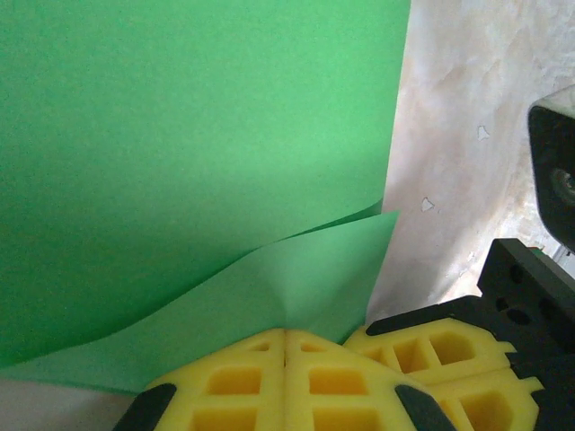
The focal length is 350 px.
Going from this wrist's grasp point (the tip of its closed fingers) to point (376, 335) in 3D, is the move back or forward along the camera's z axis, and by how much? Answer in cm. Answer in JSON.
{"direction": "forward", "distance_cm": 1.9}

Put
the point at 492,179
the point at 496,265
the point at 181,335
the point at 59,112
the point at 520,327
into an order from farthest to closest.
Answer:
1. the point at 492,179
2. the point at 496,265
3. the point at 520,327
4. the point at 181,335
5. the point at 59,112

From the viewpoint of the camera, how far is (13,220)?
0.046 m

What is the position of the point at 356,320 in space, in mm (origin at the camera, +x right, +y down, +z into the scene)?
(25, 33, 116)

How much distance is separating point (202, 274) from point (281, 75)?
43 mm

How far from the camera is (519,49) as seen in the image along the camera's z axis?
0.163 meters

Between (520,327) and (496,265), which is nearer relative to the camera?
(520,327)

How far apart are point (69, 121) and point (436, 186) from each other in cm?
12.7

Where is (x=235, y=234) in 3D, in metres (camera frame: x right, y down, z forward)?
(-0.009, 0.003, 0.073)

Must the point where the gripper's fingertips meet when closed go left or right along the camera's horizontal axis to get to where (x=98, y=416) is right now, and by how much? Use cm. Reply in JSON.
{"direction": "left", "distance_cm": 3.4}

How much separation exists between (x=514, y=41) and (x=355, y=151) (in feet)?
0.397

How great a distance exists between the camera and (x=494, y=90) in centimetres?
15.5

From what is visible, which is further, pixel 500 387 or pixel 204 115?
pixel 500 387

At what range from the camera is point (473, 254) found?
0.656 ft

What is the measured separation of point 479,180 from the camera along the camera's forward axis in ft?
0.569

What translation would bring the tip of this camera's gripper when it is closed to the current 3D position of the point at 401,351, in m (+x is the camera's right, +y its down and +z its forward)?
(0.036, 0.007, 0.014)

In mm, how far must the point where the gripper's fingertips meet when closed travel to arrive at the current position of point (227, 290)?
29

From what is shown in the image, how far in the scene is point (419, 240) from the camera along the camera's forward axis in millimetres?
141

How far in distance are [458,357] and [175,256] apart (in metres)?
0.088

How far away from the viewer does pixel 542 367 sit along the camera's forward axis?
3.50 inches

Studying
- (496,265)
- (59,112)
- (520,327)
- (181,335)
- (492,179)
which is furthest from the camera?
(492,179)

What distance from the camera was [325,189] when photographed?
89 mm

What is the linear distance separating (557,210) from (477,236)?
0.110 m

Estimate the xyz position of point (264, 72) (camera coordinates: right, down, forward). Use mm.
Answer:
(-3, -28, 68)

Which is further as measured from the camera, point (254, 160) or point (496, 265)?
point (496, 265)

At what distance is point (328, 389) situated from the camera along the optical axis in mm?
74

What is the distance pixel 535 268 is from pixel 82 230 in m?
0.131
